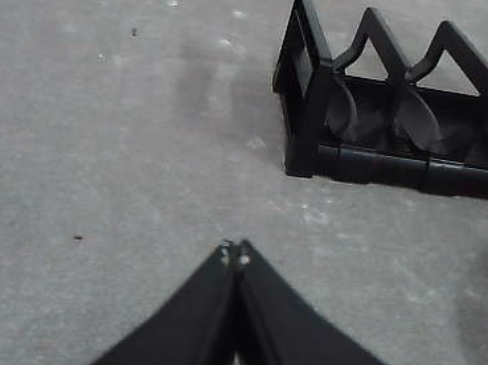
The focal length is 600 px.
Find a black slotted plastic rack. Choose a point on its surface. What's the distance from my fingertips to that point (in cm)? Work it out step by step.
Where the fingertips would meet: pixel (234, 260), depth: about 13.3 cm
Black slotted plastic rack: pixel (390, 131), depth: about 41.5 cm
Ahead = object depth - fingertip depth = 41.5 - 13.3 = 28.2 cm
Right of the fingertips: about 10.8 cm
Down from the fingertips: about -3.2 cm
Straight-line distance = sqrt(ahead^2 + right^2 + down^2) = sqrt(28.2^2 + 10.8^2 + (-3.2)^2) = 30.4 cm
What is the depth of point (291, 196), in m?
0.350
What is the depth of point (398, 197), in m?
0.370
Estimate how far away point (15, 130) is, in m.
0.349
